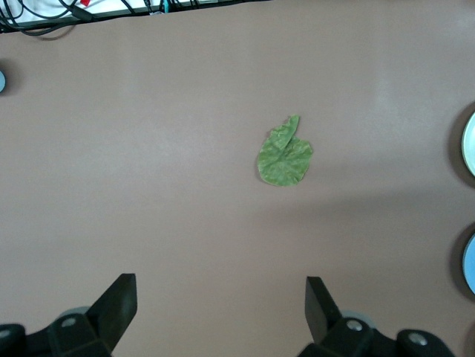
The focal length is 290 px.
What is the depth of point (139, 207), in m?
0.614
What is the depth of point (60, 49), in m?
0.596
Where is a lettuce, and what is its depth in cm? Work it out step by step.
Location: (285, 155)
Edges: (273, 129), (295, 185)
Span in the image = √((295 - 273)² + (185 - 129)²) = 60 px
Physical span ≈ 12.4 cm
Depth = focal length × physical span / span in the image = 290 × 12.4 / 60 = 59.9 cm
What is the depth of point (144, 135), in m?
0.603
